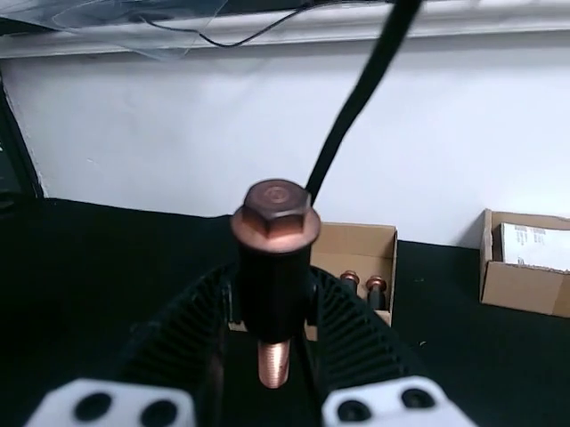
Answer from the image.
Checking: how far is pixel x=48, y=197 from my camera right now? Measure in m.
0.841

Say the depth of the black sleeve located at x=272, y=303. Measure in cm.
12.0

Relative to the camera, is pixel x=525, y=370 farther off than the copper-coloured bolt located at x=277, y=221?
yes

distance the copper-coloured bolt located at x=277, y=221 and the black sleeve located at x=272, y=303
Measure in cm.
2.8

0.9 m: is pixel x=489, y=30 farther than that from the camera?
no

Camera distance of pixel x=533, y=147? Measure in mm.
456

